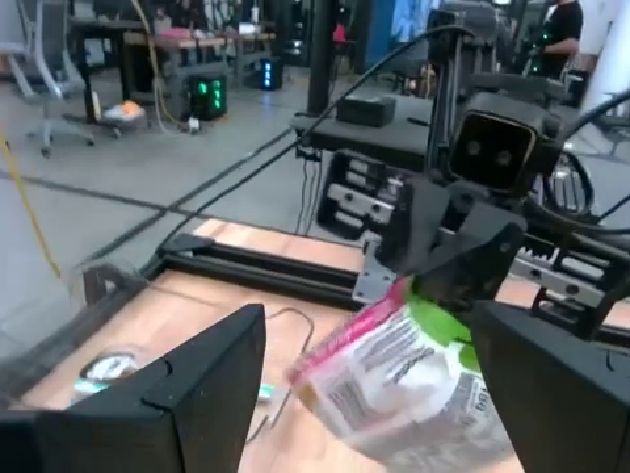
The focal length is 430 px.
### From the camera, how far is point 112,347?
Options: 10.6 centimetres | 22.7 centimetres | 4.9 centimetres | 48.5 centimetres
48.5 centimetres

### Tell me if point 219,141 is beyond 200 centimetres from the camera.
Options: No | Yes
Yes

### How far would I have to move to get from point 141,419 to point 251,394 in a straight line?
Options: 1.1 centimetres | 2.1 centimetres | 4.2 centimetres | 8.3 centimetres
4.2 centimetres

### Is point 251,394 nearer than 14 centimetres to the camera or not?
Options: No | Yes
Yes

